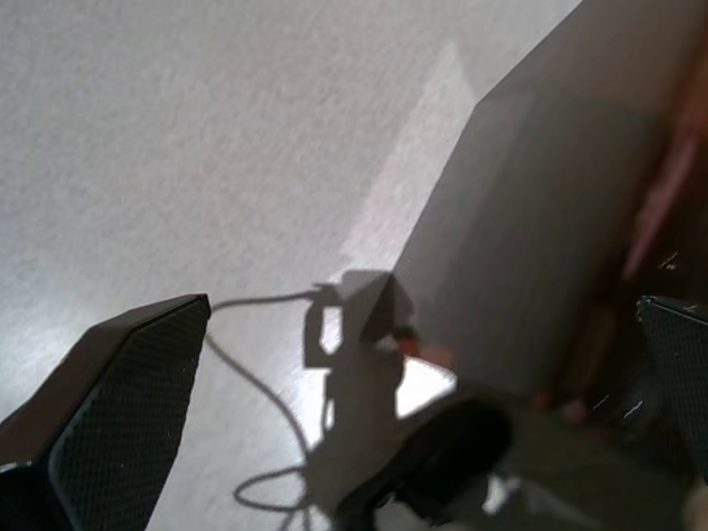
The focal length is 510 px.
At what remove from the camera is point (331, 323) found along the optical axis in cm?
51.8

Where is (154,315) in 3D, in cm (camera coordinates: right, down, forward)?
(-3.5, 0.9, 9.0)

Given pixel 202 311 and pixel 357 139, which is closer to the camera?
pixel 202 311

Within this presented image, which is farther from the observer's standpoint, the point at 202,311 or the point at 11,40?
the point at 11,40

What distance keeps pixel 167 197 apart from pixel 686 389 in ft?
1.716

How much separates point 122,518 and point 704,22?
0.754 feet

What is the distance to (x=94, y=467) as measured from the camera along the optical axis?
0.070m

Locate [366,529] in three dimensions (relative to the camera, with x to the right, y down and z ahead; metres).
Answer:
(0.011, 0.241, 0.463)

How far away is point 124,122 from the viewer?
0.547m

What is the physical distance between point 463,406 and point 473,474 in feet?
0.199

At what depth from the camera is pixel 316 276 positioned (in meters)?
0.524

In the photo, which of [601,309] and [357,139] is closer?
[601,309]

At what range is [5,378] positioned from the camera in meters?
0.511

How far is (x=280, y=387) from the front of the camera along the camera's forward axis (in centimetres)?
50.9

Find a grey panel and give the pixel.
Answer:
(540,206)

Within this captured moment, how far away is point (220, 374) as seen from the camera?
1.673 feet

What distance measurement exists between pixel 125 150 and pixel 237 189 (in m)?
0.128

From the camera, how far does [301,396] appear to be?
50.8cm
